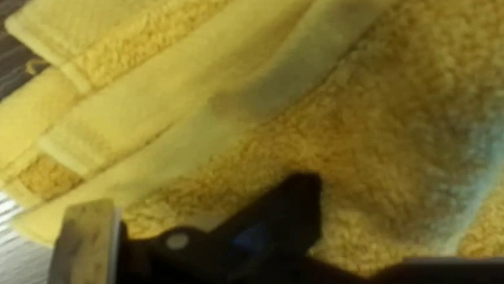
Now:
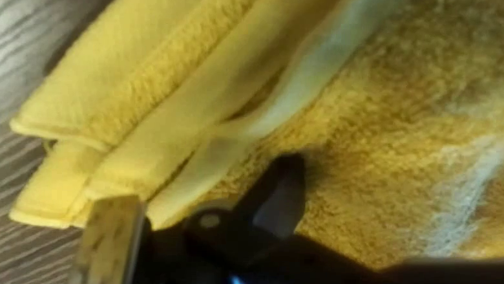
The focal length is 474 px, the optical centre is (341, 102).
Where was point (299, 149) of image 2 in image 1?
moved
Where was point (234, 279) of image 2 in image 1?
on the gripper
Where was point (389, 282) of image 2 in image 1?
on the gripper
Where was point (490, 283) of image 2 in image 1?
on the gripper
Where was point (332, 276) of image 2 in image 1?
on the gripper
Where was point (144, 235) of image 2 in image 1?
on the gripper
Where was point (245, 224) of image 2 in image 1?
on the gripper
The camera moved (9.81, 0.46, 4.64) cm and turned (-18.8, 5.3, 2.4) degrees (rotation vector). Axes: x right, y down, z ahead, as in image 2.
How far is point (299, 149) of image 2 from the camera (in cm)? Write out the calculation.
In image 1: it moved, so can't triangulate
Depth ≈ 14.3 cm
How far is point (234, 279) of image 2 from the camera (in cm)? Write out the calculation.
In image 1: it moves with the camera, so can't triangulate
Depth ≈ 10.9 cm
